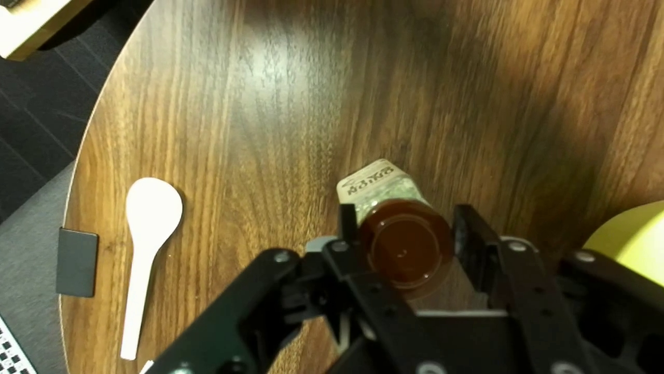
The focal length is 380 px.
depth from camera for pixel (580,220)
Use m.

0.293 meters from the camera.

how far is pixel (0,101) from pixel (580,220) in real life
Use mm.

About 1569 millimeters apart.

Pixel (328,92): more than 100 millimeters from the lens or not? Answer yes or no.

yes

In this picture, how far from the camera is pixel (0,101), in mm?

Approximately 1203 millimeters.

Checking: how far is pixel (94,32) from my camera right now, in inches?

46.2 inches, roughly.

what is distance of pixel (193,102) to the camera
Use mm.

It's roughly 261 millimeters from the lens.

